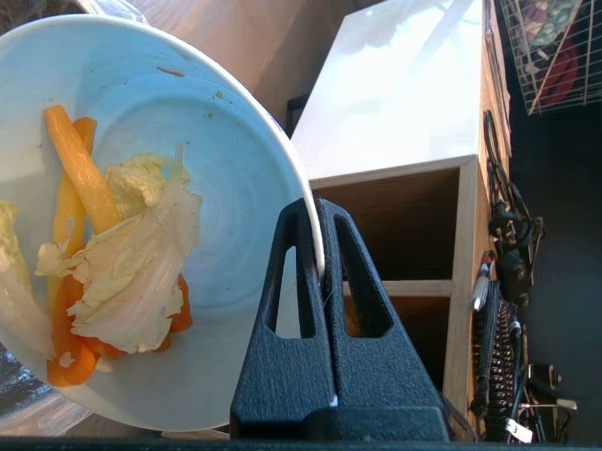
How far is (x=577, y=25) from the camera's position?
2.658 ft

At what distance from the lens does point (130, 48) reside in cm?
11.9

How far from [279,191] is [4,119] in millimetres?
94

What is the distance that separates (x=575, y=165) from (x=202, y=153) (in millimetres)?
968

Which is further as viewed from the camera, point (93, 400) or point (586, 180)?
point (586, 180)

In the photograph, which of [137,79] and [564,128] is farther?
[564,128]

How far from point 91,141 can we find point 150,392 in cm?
9.9

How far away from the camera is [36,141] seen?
13.9cm

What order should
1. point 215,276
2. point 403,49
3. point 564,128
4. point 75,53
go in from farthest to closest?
point 564,128, point 403,49, point 215,276, point 75,53

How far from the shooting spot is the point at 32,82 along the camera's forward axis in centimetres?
12.4

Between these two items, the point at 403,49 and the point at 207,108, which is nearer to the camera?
the point at 207,108

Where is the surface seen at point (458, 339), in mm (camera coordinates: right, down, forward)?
(134, 98, 353)

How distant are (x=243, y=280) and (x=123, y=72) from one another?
0.09 m

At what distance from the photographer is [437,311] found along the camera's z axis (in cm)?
41.4

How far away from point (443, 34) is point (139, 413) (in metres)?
0.78

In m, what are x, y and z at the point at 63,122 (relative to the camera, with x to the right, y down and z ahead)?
(-0.082, -0.036, 0.135)

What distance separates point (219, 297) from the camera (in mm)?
180

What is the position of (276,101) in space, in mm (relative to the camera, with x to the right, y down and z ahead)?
(-58, -292, 952)

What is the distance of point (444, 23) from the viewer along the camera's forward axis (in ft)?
2.46

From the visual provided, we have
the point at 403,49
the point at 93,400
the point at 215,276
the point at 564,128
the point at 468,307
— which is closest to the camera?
the point at 93,400

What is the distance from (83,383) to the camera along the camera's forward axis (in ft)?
0.47

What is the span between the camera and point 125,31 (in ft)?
0.35

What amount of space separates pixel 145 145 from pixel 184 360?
0.09 metres
